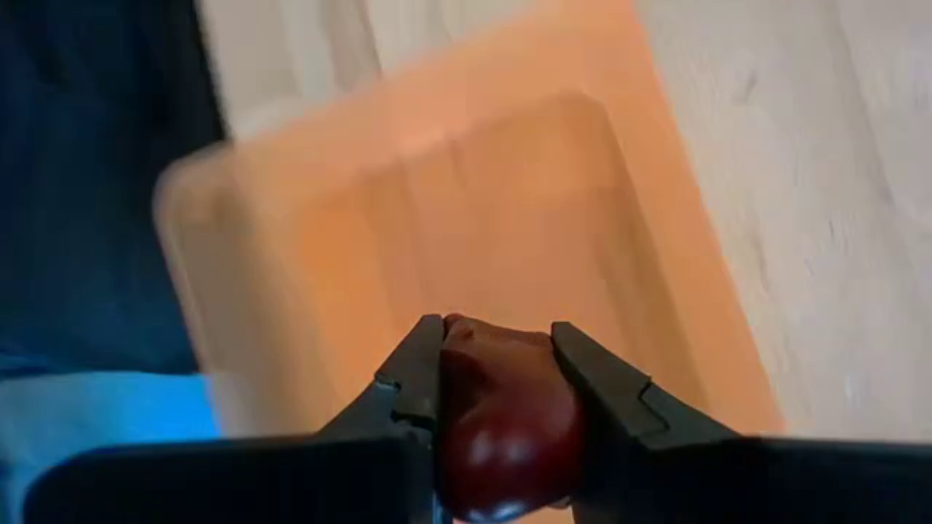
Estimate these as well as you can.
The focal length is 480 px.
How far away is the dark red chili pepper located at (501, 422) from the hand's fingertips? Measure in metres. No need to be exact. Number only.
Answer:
0.04
